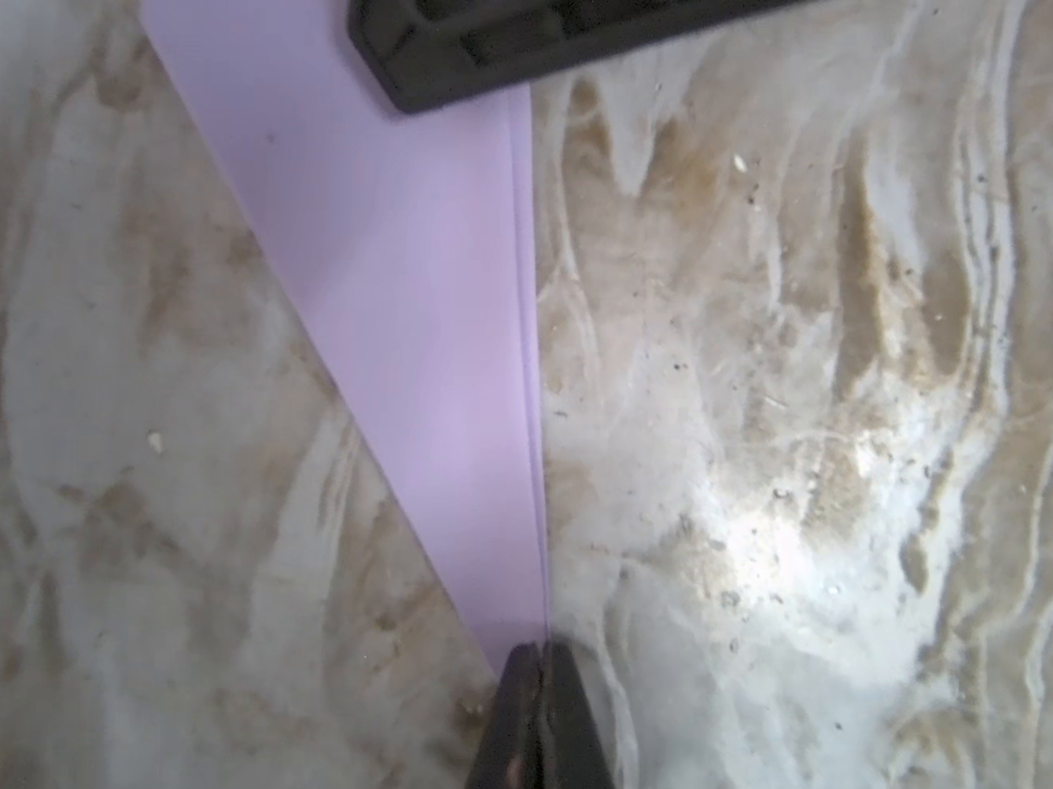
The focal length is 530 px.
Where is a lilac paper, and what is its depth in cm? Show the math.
Location: (385, 205)
Endpoints: (289, 294), (530, 164)
Apparent span = √((530 − 289)² + (294 − 164)²) = 274 px
True span ≈ 4.9 cm
Depth = focal length × true span / apparent span = 530 × 4.9 / 274 = 9.5 cm
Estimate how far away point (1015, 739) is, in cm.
9.9
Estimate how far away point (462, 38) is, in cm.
7.1
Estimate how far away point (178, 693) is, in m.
0.099
